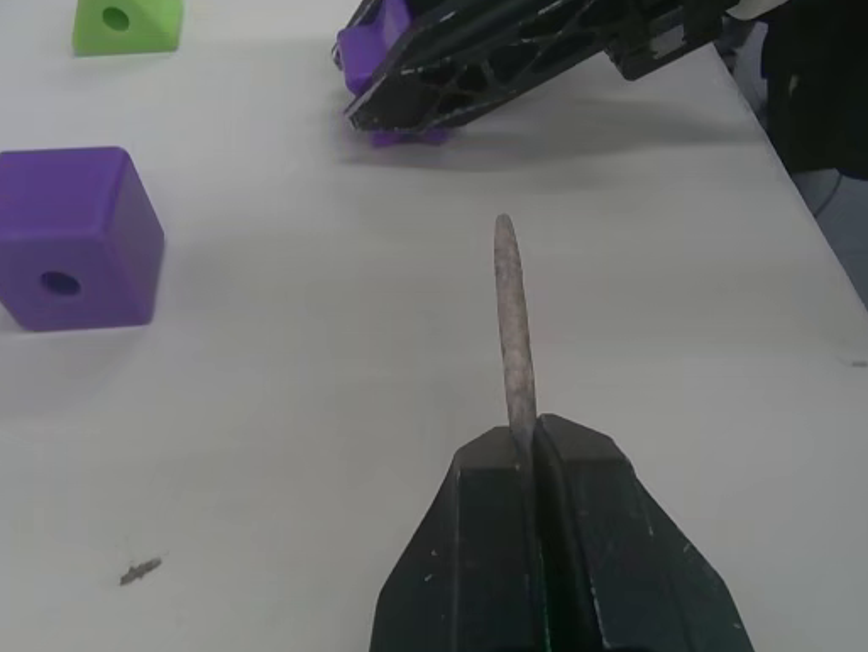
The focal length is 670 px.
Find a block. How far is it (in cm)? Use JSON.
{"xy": [63, 236], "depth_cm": 13.5}
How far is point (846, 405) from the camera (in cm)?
15.0
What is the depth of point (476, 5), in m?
0.160
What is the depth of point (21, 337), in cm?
15.5
